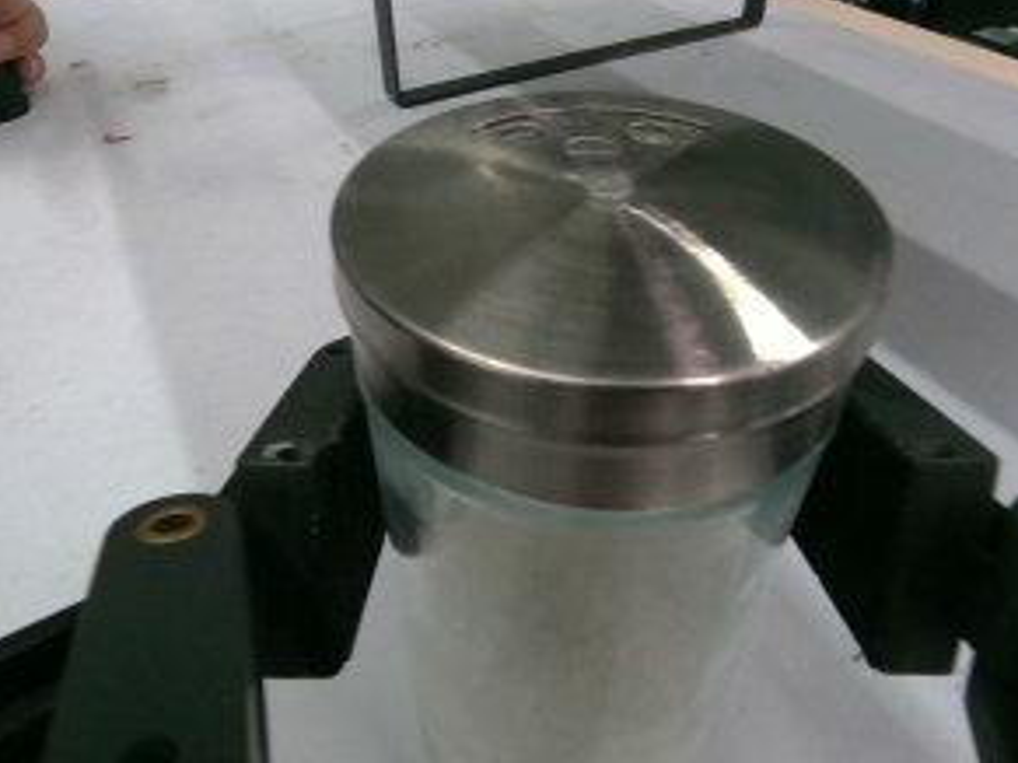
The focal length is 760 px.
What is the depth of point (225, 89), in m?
0.341
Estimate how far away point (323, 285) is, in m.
0.227
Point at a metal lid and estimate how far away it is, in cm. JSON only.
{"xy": [613, 253], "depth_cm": 6.3}
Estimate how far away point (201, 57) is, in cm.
37.1
